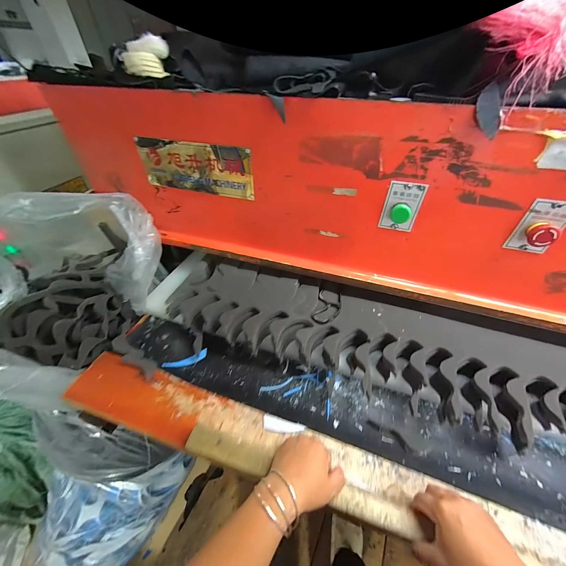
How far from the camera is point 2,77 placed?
1.089 meters

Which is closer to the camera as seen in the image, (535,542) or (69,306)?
(535,542)

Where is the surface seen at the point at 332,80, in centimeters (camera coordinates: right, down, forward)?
(7.9, -32.2, 38.8)

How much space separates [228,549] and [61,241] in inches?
37.84

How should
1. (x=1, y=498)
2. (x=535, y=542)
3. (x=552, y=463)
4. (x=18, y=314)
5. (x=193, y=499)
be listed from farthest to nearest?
1. (x=193, y=499)
2. (x=1, y=498)
3. (x=18, y=314)
4. (x=552, y=463)
5. (x=535, y=542)

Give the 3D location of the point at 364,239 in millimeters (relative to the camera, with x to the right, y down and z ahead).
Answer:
(170, -91, 509)

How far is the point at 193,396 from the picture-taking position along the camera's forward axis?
502 millimetres

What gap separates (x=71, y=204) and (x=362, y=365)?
79.8cm

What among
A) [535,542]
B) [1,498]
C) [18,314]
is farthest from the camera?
[1,498]

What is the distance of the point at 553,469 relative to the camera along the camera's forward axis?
1.405 ft

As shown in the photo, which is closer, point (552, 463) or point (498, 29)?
point (498, 29)

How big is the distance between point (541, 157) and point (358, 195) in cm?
25.1

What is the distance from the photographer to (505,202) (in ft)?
1.283

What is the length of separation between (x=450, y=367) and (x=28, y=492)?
1.525m

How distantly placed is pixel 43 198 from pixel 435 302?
3.039ft

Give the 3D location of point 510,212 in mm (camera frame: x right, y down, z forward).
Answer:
(370, -114, 397)

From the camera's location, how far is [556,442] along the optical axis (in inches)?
18.19

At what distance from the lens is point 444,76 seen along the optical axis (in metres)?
0.382

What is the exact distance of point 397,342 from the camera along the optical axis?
1.648 feet

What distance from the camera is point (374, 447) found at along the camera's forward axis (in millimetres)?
443

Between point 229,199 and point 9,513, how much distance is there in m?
1.422

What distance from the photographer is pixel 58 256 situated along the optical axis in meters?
0.820

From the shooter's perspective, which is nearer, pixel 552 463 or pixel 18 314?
pixel 552 463
